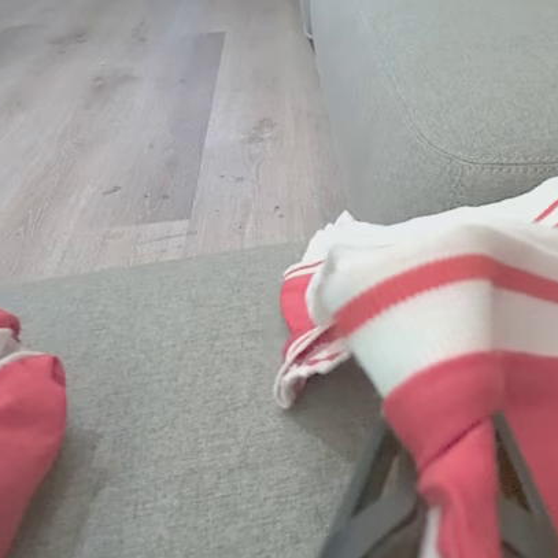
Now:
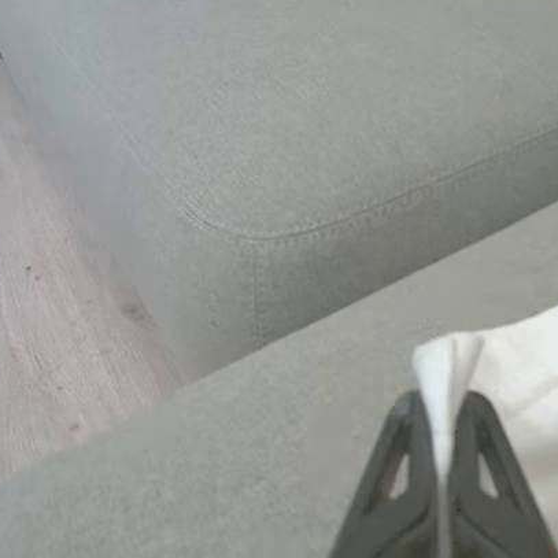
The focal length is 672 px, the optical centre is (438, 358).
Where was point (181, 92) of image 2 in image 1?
[444, 48]
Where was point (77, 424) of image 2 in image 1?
hidden
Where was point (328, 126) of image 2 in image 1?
out of view
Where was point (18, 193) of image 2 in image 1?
[288, 151]
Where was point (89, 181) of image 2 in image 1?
[347, 120]
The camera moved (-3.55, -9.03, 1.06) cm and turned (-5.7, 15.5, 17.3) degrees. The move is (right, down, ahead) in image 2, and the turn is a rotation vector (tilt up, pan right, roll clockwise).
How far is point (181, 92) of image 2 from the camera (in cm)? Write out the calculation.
In image 1: (444, 48)
Lens distortion: small
Corrected for the turn = (444, 48) rotated by (5.7, -15.5, -17.3) degrees = (140, -14)
Parallax in y = -14 - 92 = -106 px
Pixels from centre = -14 - 358 = -372 px
Depth = (focal length * move down - pixels from centre * move ahead) / parallax = (672 * (-9.03) - (-372) * 1.06) / (-106) = (-6068.16 - (-394.32)) / (-106) = -5673.84 / (-106) = 53.5 cm
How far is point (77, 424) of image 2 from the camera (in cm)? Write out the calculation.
In image 1: hidden, so can't triangulate
Depth by eye: about 75.4 cm
